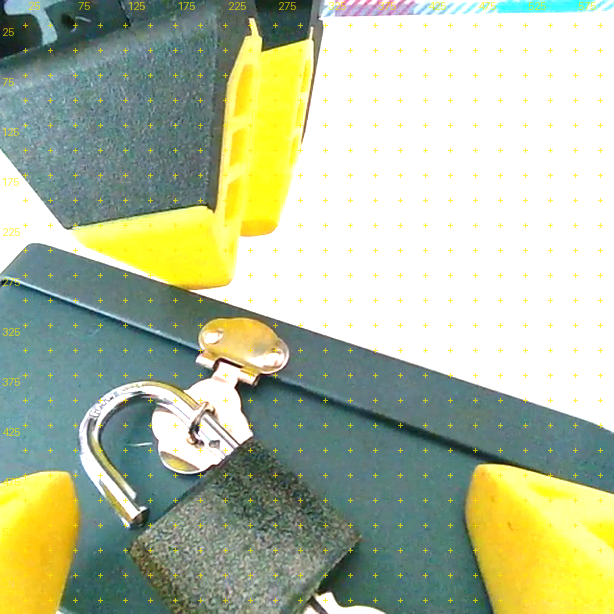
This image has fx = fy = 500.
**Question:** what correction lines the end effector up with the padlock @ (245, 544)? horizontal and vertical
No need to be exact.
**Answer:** 5 mm left and 0 mm down to line up with the padlock @ (245, 544).

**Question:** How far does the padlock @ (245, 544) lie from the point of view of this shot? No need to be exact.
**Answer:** 84 mm.

